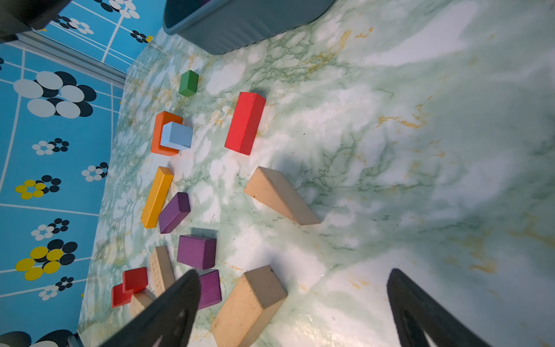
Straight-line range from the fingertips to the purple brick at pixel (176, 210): 8.7 inches.
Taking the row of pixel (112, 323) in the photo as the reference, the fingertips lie above it.
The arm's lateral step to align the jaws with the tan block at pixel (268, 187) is 0.6 inches left.
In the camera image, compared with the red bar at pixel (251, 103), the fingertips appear lower.
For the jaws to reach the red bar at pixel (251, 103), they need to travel 1.5 inches left, 2.2 inches up and 5.6 inches forward.
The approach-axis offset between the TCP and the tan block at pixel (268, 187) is 2.4 inches.
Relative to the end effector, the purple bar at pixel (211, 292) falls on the left.
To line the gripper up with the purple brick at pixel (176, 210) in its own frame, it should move 5.9 inches left and 2.9 inches down.
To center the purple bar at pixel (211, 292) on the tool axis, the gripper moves 3.2 inches left and 4.2 inches down.
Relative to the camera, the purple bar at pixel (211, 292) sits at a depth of 7.9 inches.
